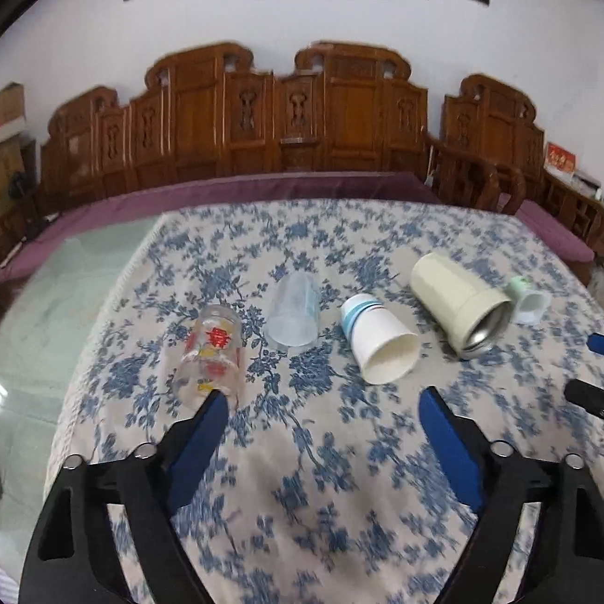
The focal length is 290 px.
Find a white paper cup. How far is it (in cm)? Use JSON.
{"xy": [385, 349], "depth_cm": 28.4}
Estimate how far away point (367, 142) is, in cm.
109.7
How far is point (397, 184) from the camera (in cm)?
106.1
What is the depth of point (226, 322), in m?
0.29
